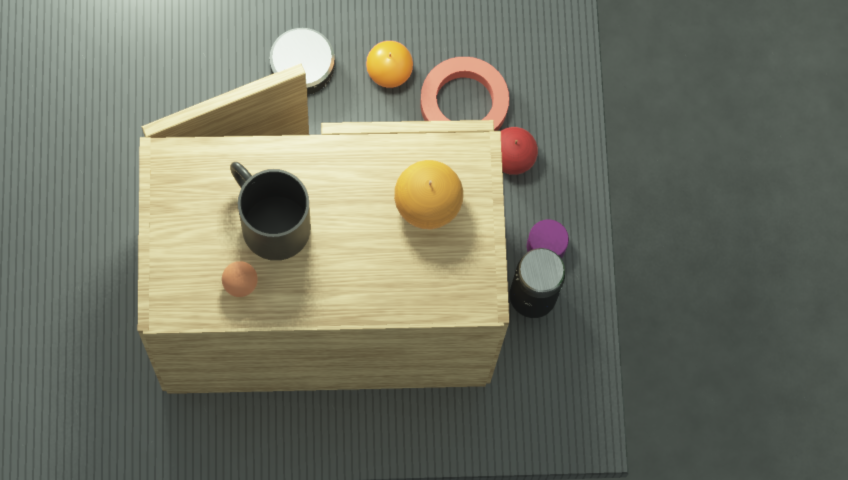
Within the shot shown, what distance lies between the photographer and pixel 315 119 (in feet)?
8.416

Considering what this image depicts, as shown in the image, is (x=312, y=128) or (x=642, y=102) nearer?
(x=312, y=128)

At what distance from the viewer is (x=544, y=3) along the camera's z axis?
2.627 m

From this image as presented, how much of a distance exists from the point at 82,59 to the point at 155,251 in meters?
0.489

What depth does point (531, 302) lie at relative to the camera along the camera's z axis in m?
2.423

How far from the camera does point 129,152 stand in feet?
8.340

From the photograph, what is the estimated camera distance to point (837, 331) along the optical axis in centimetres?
341.7

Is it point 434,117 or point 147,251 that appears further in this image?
point 434,117

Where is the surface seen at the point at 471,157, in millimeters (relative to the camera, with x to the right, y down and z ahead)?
(54, -95, 2234)

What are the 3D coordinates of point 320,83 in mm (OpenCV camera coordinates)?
(-136, -205, 2551)

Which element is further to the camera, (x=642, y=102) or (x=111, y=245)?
(x=642, y=102)

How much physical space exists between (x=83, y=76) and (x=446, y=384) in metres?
0.633

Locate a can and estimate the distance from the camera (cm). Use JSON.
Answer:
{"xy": [307, 53], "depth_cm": 255.5}

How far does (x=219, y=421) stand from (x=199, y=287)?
1.043 feet

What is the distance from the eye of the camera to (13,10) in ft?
8.513

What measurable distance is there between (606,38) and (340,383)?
1337 millimetres

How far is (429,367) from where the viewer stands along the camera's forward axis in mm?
2359

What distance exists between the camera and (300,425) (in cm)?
244.4
